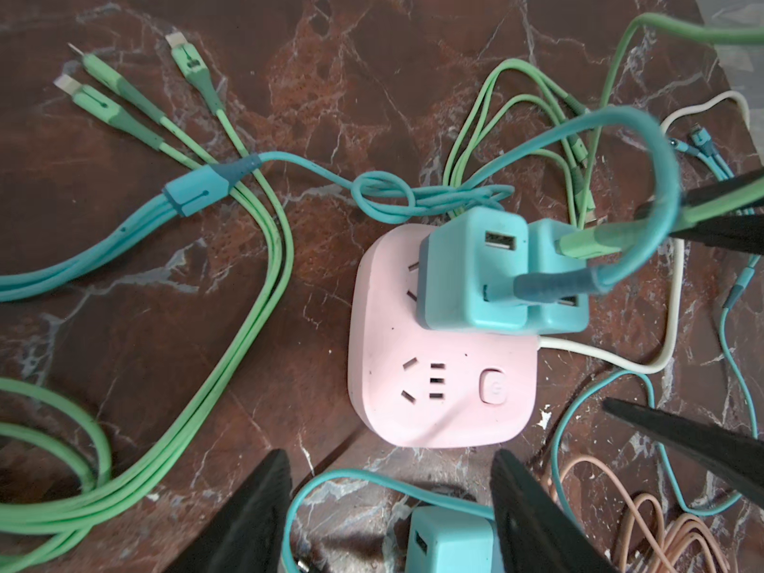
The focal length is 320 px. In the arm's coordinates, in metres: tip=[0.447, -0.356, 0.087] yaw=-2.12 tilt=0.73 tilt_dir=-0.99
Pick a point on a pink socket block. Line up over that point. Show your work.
Pink socket block: pixel (442, 388)
Going straight down, the gripper lands at: (336, 421)
Gap right in the image: about 0.043 m
Gap up in the image: about 0.016 m
Image right, in the arm's axes = (cos(yaw), sin(yaw)) = (cos(-2.12), sin(-2.12)) = (-0.522, -0.853)
Image up, in the arm's axes = (-sin(yaw), cos(yaw)) = (0.853, -0.522)
Move = gap right * image right + gap up * image up = 0.043 * (-0.522, -0.853) + 0.016 * (0.853, -0.522) = (-0.009, -0.045) m
Goal = tip + move = (0.447, -0.356) + (-0.009, -0.045) = (0.438, -0.401) m
Distance to move = sqrt((-0.009)^2 + (-0.045)^2) = 0.046 m
Already lined up (within 0.02 m)? 0.046 >= 0.02, so no
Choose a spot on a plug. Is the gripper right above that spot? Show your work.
Plug: pixel (184, 52)
Going straight down, the gripper lands at: (336, 421)
Gap right in the image: about -0.077 m
Gap up in the image: about 0.158 m
Image right, in the arm's axes = (cos(yaw), sin(yaw)) = (cos(-2.12), sin(-2.12)) = (-0.522, -0.853)
Image up, in the arm's axes = (-sin(yaw), cos(yaw)) = (0.853, -0.522)
Move = gap right * image right + gap up * image up = -0.077 * (-0.522, -0.853) + 0.158 * (0.853, -0.522) = (0.175, -0.017) m
Goal = tip + move = (0.447, -0.356) + (0.175, -0.017) = (0.622, -0.373) m
Distance to move = sqrt(0.175^2 + (-0.017)^2) = 0.176 m
Lined up (within 0.02 m)? 0.176 >= 0.02, so no
